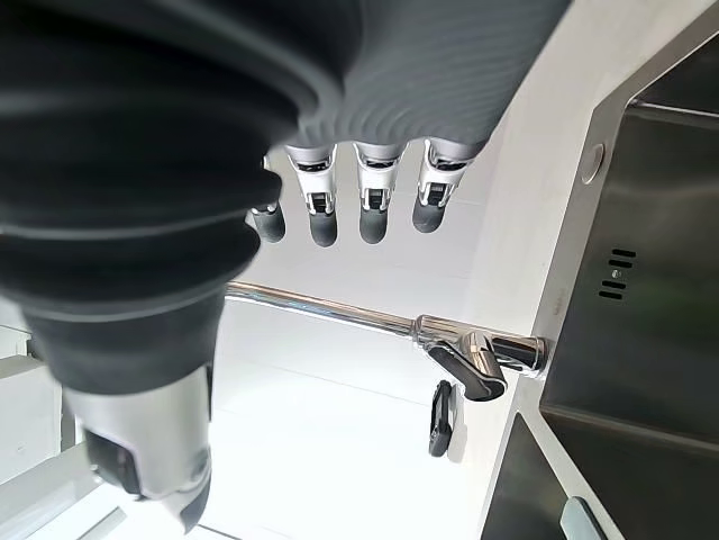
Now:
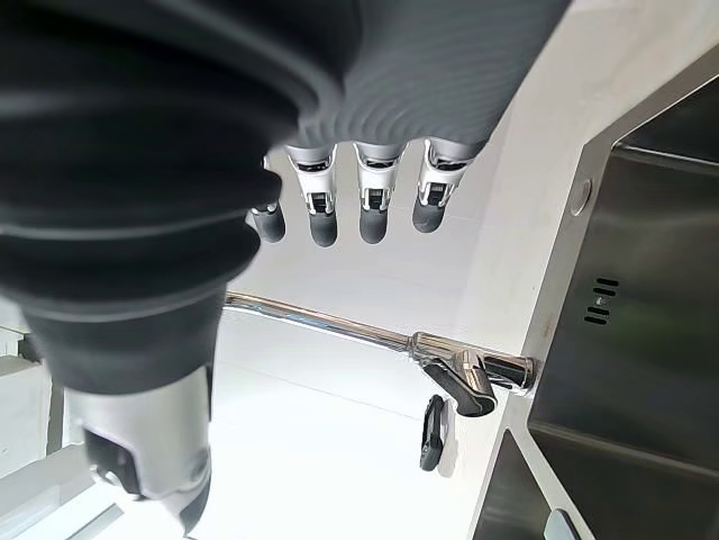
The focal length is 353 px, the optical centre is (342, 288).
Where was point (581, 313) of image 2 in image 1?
[595, 287]
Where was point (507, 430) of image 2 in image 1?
[518, 413]
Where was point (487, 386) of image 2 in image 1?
[495, 369]
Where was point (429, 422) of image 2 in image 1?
[437, 408]
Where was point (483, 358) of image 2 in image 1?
[491, 339]
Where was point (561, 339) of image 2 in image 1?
[573, 316]
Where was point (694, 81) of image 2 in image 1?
out of view
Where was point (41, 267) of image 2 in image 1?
on the gripper
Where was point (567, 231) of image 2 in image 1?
[579, 201]
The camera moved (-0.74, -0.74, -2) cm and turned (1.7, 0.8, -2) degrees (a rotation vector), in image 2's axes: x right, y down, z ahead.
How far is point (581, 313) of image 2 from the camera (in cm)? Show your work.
In image 1: (595, 287)
Lens distortion: small
With the camera's turn undone = (595, 287) rotated by (-1.7, -0.8, 2) degrees = (587, 306)
Disparity in y = 306 − 313 = -7 px, too small to triangulate
Depth by eye ≈ 35.7 cm
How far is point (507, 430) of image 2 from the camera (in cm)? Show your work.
In image 1: (518, 413)
Lens distortion: small
With the camera's turn undone = (518, 413) rotated by (-1.7, -0.8, 2) degrees = (509, 430)
Disparity in x = 509 − 507 = 2 px, too small to triangulate
Depth by eye ≈ 43.5 cm
